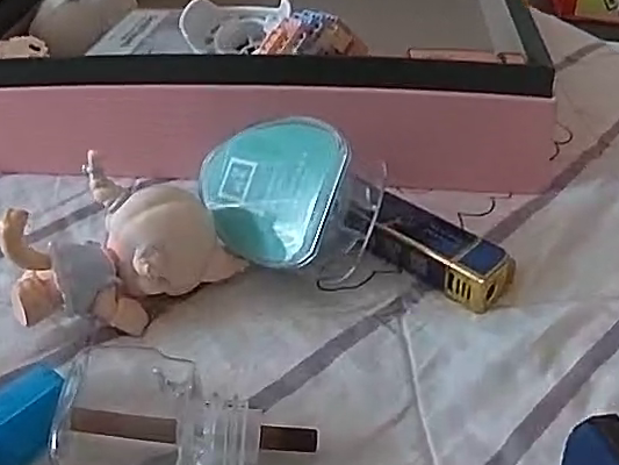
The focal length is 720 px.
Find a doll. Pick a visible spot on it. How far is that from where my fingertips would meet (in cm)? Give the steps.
Where the fingertips would meet: pixel (264, 415), depth ~ 12.9 cm
Doll: pixel (158, 248), depth ~ 24.1 cm
Forward = object depth - fingertip depth = 24.1 - 12.9 = 11.2 cm
Right of the fingertips ~ -3.5 cm
Down from the fingertips ~ -2.6 cm
Straight-line distance = sqrt(forward**2 + right**2 + down**2) = sqrt(11.2**2 + (-3.5)**2 + (-2.6)**2) = 12.0 cm
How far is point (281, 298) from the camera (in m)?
0.254
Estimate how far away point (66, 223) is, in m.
0.296
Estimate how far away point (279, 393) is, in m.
0.219
